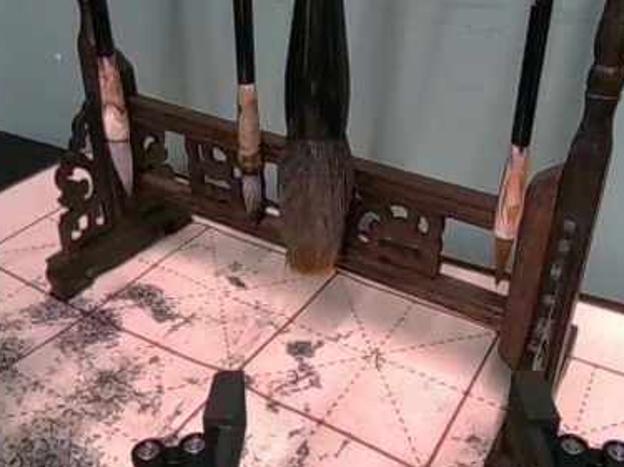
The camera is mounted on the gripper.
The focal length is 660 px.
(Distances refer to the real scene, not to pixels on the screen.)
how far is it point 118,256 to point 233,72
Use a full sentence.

The distance separating point 118,256 and point 233,72 is roughly 137 mm.

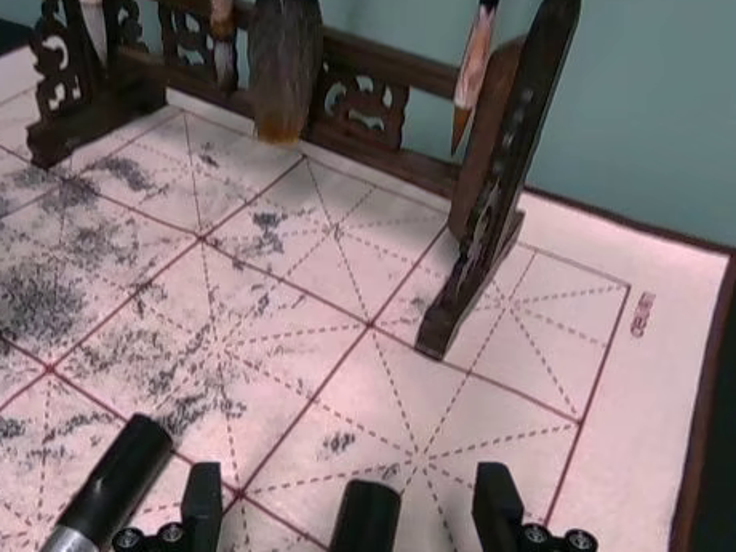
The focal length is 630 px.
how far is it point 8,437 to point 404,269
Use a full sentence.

The distance separating point 8,437 and point 404,269 is roughly 190 mm.

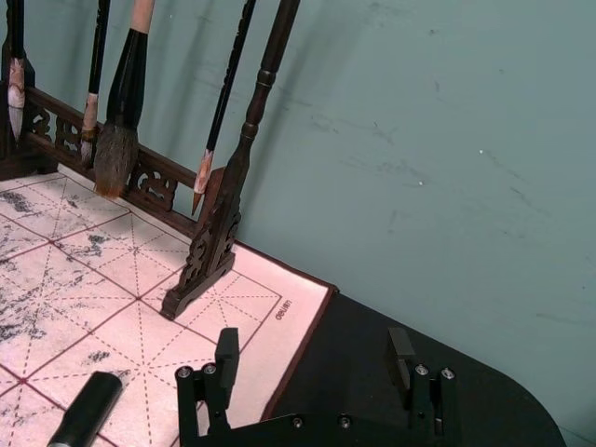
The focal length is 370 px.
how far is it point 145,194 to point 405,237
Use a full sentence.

The distance separating point 145,194 and point 405,237 is roughly 261 mm.

